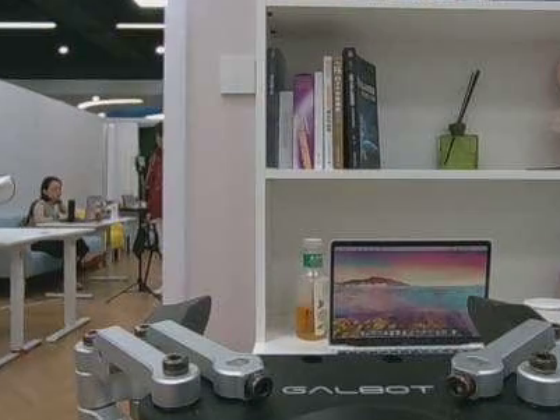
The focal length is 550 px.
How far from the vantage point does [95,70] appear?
6834 millimetres

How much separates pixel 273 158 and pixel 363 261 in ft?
1.00

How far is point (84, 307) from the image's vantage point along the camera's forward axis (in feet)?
16.09

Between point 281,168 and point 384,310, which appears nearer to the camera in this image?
point 384,310

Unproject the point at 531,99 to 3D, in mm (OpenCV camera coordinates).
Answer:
(611, -267, 1286)

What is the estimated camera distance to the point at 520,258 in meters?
1.30

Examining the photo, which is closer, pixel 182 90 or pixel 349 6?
pixel 349 6

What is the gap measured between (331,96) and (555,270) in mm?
703

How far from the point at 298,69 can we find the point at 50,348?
3085 millimetres

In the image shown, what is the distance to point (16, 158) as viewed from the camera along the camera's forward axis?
19.445 ft

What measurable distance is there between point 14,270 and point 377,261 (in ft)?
6.55

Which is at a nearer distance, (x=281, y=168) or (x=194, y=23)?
(x=281, y=168)

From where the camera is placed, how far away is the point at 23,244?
3205 mm

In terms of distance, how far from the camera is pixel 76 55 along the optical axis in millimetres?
6829

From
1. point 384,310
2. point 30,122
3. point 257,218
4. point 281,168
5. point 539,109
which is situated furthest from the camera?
point 30,122

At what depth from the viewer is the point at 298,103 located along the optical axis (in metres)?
1.14

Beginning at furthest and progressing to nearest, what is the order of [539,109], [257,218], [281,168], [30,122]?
[30,122] → [539,109] → [281,168] → [257,218]

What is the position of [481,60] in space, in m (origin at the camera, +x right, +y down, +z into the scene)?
(0.487, -0.361, 1.285)

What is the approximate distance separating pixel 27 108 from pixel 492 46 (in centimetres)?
592.5

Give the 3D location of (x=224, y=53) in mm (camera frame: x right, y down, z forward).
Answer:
(-134, -379, 1323)

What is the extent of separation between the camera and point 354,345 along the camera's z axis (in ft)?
3.36

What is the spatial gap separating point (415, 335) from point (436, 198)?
406 millimetres

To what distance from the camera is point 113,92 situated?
6.72m
